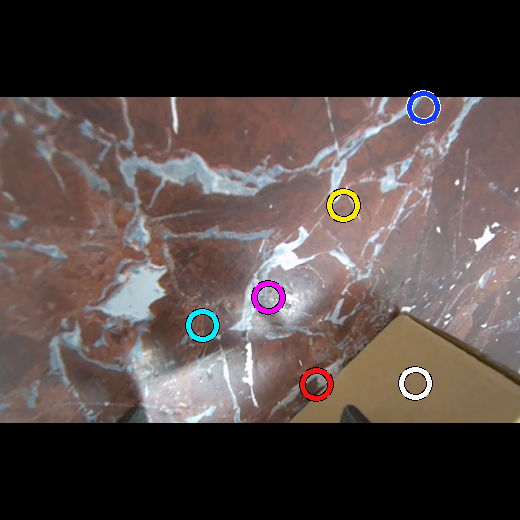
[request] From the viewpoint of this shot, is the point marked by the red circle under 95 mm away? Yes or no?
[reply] No
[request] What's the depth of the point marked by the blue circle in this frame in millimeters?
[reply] 98 mm
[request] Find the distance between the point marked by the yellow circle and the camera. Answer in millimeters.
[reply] 98 mm
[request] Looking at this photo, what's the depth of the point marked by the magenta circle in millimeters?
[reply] 97 mm
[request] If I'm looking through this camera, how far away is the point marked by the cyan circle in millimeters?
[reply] 90 mm
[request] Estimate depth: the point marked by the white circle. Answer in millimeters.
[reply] 103 mm
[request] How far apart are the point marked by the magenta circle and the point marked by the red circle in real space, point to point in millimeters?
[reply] 52 mm
